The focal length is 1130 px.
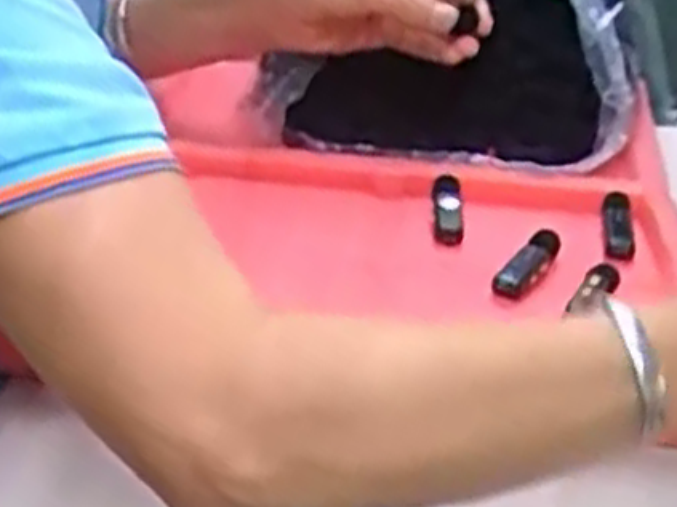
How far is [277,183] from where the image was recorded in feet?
2.460

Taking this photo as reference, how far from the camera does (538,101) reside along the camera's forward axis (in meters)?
0.794

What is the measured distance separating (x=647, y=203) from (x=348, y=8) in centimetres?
23.6

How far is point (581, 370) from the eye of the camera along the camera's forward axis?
0.390 metres

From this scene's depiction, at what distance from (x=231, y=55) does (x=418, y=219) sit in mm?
226

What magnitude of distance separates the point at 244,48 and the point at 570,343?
49.5cm

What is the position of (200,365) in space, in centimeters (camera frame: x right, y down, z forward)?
(-4.4, 3.6, 36.2)

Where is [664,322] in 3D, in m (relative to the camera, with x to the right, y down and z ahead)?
(0.120, 0.025, 0.408)

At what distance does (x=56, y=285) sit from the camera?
1.248 feet

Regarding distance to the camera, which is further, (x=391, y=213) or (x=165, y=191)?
(x=391, y=213)

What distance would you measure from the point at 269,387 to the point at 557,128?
468 millimetres

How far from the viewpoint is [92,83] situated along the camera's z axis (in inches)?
15.26

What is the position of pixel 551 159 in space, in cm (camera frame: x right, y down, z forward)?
(14.0, -6.2, 74.5)

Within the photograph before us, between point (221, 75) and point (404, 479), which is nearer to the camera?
point (404, 479)

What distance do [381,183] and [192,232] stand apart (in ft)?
1.175

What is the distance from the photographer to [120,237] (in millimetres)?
377

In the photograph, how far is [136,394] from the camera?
0.368 meters

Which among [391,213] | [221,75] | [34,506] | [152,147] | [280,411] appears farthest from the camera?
[221,75]

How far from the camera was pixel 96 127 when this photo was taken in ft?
1.243

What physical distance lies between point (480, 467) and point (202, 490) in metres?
0.095

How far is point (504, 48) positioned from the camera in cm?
81.7

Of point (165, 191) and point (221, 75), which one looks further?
point (221, 75)

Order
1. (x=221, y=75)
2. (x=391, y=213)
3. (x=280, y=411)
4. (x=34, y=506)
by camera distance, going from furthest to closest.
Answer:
(x=221, y=75)
(x=391, y=213)
(x=34, y=506)
(x=280, y=411)
